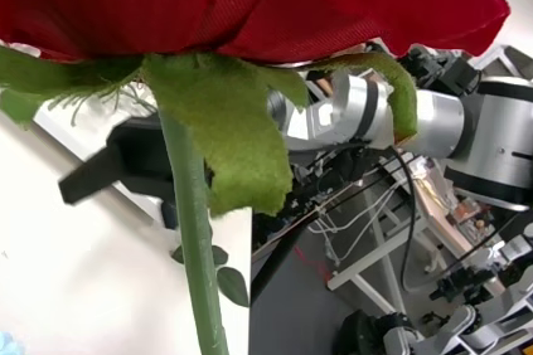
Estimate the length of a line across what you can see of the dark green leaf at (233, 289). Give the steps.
Actual size ≈ 5.8 cm
Opposite edges: (226, 267), (238, 305)
Size in pixels = sqrt((238 - 226)^2 + (305 - 267)^2) = 40 px
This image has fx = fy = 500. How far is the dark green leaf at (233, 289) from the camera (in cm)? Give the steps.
Depth = focal length * actual size / size in pixels = 500 * 5.8 / 40 = 72.5 cm
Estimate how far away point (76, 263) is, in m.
0.548
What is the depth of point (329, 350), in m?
2.437
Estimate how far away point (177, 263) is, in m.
0.686
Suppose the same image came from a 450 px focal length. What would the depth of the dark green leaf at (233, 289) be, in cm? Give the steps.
Depth = focal length * actual size / size in pixels = 450 * 5.8 / 40 = 65.2 cm
